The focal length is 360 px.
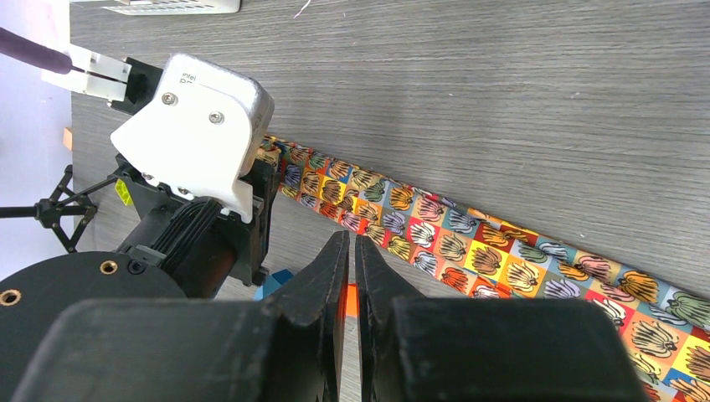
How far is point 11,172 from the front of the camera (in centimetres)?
54.0

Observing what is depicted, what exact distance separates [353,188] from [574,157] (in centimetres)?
14.5

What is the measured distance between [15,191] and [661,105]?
0.770m

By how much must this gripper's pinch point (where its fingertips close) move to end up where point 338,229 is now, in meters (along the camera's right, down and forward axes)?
(-0.012, 0.006, 0.148)

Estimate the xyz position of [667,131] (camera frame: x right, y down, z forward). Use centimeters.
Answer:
(16.1, -3.7, 18.5)

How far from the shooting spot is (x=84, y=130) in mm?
507

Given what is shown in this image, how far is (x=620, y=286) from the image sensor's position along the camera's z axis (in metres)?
0.198

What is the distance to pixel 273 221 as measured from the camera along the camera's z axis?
33.5cm

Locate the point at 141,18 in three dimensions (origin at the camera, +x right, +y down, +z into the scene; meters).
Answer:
(-0.249, -0.211, 0.413)

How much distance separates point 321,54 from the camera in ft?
0.954

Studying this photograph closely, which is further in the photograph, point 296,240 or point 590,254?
point 296,240

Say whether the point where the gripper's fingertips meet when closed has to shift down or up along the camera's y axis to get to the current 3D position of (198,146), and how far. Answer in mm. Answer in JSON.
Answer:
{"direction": "up", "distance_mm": 38}

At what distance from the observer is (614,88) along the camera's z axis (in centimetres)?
19.5

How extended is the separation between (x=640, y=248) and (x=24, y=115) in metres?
0.757

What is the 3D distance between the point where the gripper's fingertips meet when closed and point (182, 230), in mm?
89

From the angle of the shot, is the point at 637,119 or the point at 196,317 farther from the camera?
the point at 637,119

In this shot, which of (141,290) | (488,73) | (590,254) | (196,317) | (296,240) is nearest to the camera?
(196,317)

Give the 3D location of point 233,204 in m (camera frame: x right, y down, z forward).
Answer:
(-0.061, 0.001, 0.178)

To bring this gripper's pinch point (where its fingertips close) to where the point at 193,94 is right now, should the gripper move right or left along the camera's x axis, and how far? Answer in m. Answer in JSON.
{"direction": "left", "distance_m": 0.058}

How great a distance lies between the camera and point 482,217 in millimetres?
233

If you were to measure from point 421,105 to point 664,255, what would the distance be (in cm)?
16.4

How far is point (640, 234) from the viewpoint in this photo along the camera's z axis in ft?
0.639

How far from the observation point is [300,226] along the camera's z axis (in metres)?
0.317

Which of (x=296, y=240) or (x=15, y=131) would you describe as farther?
(x=15, y=131)

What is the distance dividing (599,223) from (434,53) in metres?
0.147

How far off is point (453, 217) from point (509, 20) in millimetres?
126

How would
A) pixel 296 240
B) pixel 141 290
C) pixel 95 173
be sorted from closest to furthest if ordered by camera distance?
pixel 141 290 < pixel 296 240 < pixel 95 173
